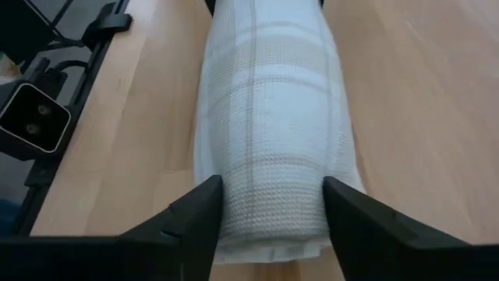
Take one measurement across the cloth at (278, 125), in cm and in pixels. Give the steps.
Physical span ≈ 7.9 cm
Edge pixels: (195, 141), (347, 113)
Span in the image = sqrt((347 - 195)^2 + (141 - 113)^2) = 155 px
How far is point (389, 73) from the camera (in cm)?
19.2
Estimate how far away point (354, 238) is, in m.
0.078
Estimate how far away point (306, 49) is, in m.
0.127
